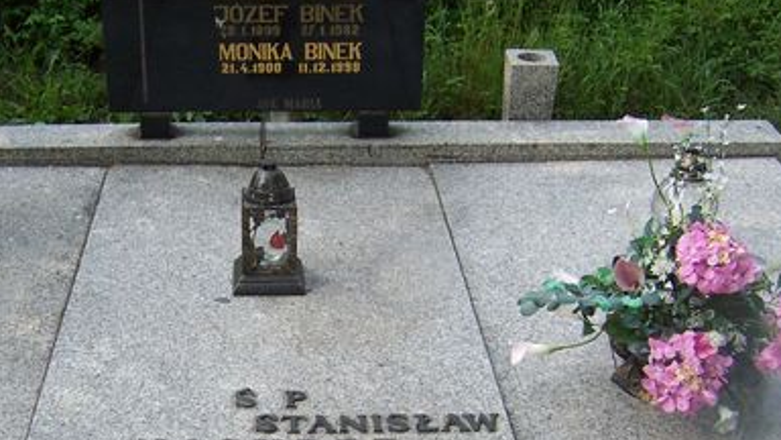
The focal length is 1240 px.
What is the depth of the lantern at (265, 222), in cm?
251.4
